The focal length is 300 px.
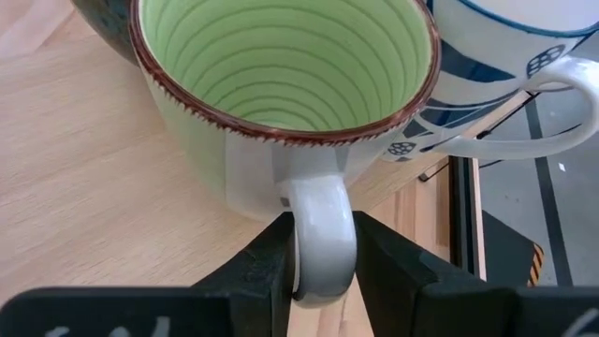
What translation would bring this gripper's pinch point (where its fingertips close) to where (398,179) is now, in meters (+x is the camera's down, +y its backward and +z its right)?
(-0.013, -0.077, 0.052)

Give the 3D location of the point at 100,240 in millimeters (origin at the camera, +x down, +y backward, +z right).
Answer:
(33, -143, -93)

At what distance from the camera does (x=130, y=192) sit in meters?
0.156

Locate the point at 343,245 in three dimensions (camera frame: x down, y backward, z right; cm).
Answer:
(2.1, -8.4, 1.3)

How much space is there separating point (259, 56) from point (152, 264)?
0.109 metres

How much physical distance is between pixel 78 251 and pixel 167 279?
43 mm

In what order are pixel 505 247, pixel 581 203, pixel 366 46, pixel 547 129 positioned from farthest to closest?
1. pixel 547 129
2. pixel 581 203
3. pixel 505 247
4. pixel 366 46

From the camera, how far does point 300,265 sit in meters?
0.085

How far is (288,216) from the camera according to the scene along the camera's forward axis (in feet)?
0.325

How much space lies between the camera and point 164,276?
14.1 cm

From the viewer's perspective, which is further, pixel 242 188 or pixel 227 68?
pixel 227 68

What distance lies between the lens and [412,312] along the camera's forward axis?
0.063 meters

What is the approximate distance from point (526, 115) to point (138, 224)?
6.891 feet

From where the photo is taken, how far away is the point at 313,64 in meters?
0.137

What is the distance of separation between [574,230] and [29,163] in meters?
1.964

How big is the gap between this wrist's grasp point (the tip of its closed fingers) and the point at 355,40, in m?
0.072

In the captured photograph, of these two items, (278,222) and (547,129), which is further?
(547,129)

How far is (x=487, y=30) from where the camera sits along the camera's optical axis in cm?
9.9

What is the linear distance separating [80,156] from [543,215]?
1836mm

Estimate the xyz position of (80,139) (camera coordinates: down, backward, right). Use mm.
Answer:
(-17, -164, -118)

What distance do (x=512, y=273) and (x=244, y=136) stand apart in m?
1.537

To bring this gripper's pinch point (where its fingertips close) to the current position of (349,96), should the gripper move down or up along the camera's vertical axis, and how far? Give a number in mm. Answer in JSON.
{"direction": "up", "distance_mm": 50}

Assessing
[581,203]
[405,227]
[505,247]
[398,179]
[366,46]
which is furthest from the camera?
[581,203]

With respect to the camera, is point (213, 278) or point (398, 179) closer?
point (213, 278)

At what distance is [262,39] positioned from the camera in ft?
0.432

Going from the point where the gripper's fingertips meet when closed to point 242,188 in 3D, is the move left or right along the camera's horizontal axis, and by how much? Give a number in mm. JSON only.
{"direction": "left", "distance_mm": 28}

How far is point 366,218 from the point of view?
0.322 feet
